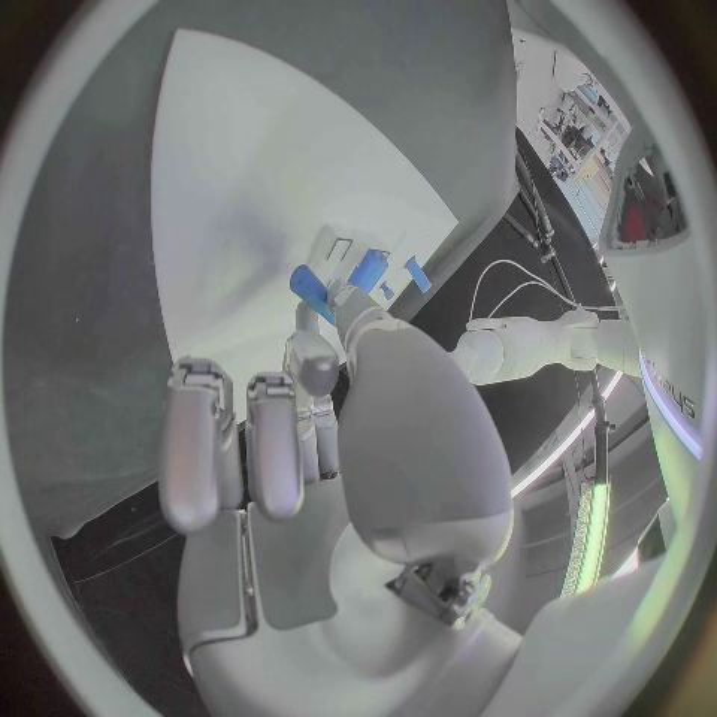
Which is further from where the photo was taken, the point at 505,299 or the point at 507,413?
the point at 507,413

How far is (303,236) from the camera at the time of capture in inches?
5.17

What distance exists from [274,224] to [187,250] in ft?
0.170

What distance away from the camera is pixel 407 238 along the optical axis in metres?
0.226

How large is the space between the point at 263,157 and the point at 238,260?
0.053 meters

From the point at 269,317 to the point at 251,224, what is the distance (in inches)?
3.33

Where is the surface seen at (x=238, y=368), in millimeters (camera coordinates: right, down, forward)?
(-119, 8, 195)

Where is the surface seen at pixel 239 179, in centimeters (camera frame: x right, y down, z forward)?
(-5.3, -6.8, 7.3)

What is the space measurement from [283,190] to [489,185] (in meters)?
0.365

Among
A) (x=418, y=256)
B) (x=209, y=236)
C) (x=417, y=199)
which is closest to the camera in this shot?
(x=209, y=236)

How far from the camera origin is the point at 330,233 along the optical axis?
145mm

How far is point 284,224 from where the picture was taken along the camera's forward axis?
0.113 m

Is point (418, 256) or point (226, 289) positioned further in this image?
point (418, 256)

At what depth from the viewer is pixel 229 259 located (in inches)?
4.03

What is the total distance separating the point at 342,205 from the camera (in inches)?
5.12

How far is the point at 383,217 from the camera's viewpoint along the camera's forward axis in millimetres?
168

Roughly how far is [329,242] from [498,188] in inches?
16.01

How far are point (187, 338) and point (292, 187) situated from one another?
0.360ft

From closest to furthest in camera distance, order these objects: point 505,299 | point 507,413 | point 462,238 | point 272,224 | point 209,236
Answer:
point 209,236
point 272,224
point 462,238
point 505,299
point 507,413

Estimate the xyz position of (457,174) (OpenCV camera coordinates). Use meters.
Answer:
(0.126, -0.174, 0.180)

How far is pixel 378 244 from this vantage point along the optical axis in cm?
19.8

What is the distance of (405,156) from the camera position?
12.3cm

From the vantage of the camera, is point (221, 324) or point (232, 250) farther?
point (221, 324)
